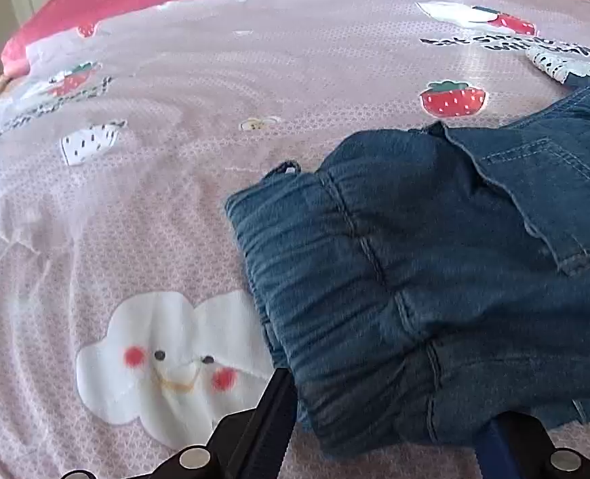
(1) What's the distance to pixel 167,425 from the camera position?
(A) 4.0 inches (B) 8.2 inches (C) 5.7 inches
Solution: (C) 5.7 inches
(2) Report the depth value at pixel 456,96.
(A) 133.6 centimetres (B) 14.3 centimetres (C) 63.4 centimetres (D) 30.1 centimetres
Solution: (D) 30.1 centimetres
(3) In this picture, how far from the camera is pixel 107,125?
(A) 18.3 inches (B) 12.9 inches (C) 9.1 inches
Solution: (B) 12.9 inches
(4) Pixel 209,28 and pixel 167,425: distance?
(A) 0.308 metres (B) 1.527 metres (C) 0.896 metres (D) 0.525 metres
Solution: (D) 0.525 metres
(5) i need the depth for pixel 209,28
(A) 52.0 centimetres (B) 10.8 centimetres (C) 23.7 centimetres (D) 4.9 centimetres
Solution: (A) 52.0 centimetres
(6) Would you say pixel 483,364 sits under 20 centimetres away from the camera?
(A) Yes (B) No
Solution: (A) Yes
